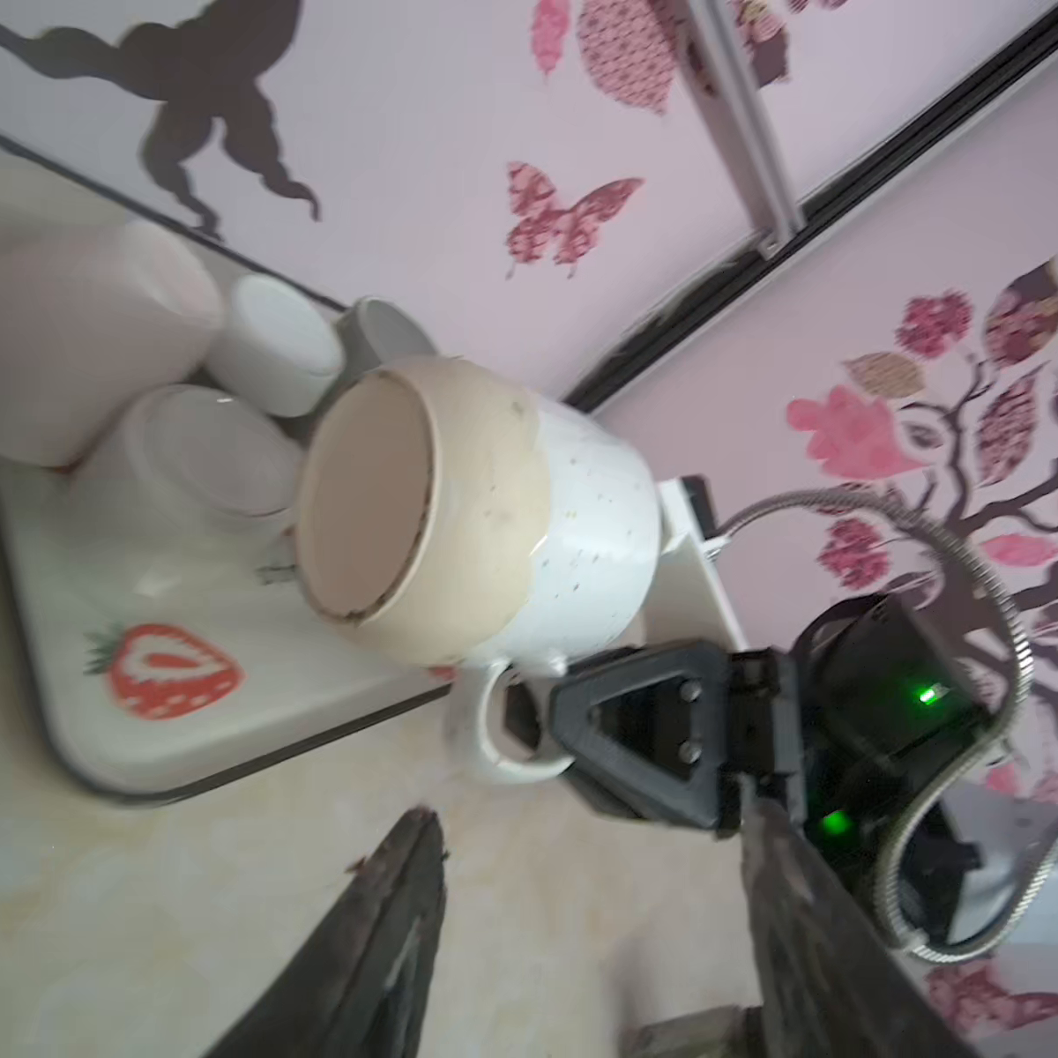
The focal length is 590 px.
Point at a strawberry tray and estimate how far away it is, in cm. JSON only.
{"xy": [174, 696], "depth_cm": 28.6}
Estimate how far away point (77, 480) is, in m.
0.28
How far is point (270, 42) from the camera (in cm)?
43.7
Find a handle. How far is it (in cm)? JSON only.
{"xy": [473, 747], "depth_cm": 18.5}
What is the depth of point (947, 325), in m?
0.74
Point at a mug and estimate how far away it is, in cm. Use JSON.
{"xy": [473, 509], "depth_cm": 15.1}
